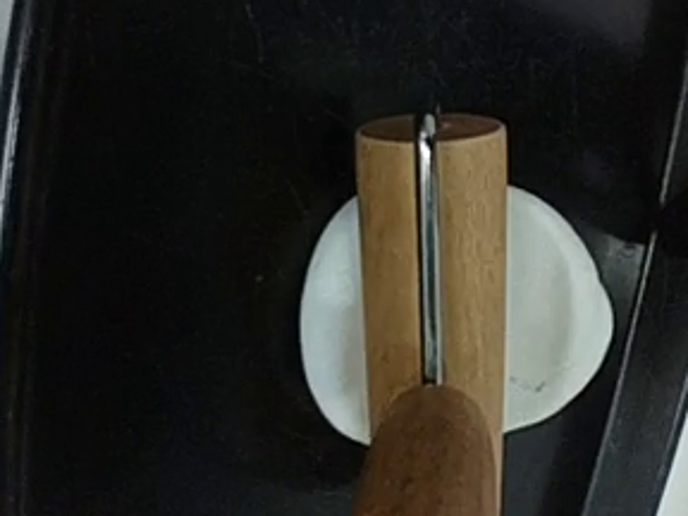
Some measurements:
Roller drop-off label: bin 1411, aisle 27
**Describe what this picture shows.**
A wooden roller with a metal rod and a darker wooden handle is over a flat, white, roundish piece on a black surface.

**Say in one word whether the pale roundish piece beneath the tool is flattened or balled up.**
Flattened

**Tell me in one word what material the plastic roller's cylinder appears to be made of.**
Wood

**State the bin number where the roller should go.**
The roller should go in bin 1411.

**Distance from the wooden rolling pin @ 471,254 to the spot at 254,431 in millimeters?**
About 70 millimeters.

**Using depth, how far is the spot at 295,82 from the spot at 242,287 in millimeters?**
About 45 millimeters.

